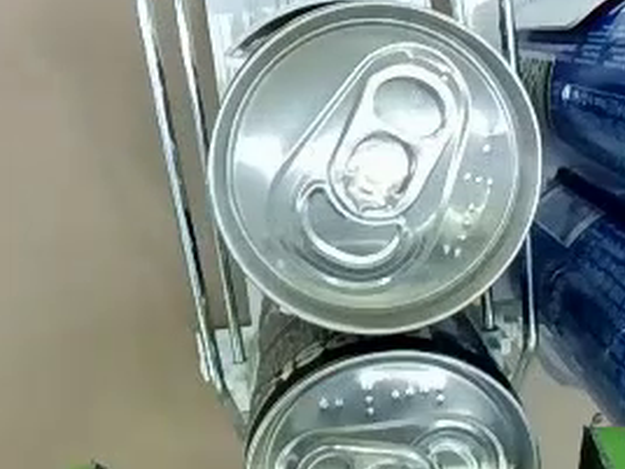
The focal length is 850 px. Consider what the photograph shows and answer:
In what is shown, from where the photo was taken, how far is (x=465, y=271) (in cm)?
13.3

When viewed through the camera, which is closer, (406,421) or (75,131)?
(406,421)

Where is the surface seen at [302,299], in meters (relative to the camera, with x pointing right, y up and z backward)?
(-0.002, -0.010, -0.133)

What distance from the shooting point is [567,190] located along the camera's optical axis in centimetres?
22.4

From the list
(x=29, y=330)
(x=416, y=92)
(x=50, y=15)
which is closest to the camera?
(x=416, y=92)

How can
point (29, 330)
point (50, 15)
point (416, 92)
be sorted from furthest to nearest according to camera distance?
point (29, 330), point (50, 15), point (416, 92)

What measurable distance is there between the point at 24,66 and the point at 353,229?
0.156 metres

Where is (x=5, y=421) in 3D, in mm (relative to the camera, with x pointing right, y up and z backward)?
(-106, -65, -275)

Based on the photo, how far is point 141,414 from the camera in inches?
10.81

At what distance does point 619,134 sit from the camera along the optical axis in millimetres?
155

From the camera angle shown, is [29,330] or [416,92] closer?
[416,92]

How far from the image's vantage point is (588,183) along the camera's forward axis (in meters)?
0.207

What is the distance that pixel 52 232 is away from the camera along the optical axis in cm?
25.8

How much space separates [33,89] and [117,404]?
107 mm

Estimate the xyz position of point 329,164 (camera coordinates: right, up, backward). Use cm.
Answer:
(0.3, 1.1, -12.8)

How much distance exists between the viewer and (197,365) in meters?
0.271

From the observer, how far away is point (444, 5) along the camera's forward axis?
0.239 m

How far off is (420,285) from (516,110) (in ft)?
0.103

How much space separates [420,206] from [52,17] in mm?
159

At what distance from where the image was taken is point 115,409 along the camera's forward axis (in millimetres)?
274

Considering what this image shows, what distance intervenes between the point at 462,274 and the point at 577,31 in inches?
3.34

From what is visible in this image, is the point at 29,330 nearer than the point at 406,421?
No

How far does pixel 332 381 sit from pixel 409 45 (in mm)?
56
